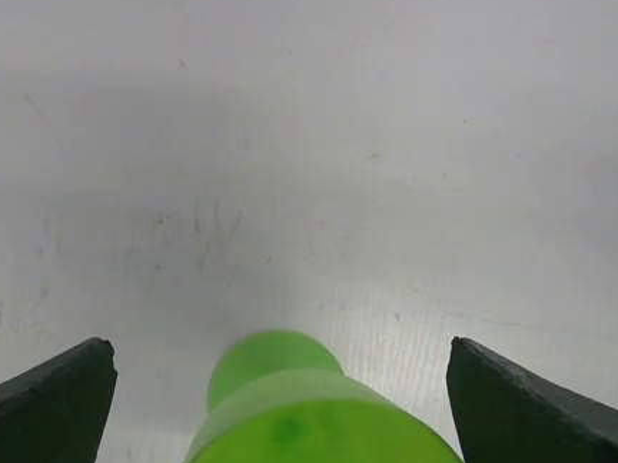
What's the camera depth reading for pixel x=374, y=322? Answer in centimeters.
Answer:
about 29.8 centimeters
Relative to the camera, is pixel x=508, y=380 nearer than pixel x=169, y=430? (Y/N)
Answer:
Y
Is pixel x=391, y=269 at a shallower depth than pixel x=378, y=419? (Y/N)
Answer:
N
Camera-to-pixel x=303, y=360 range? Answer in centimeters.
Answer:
about 28.0 centimeters
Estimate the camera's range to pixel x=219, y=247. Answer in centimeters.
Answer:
about 29.0 centimeters
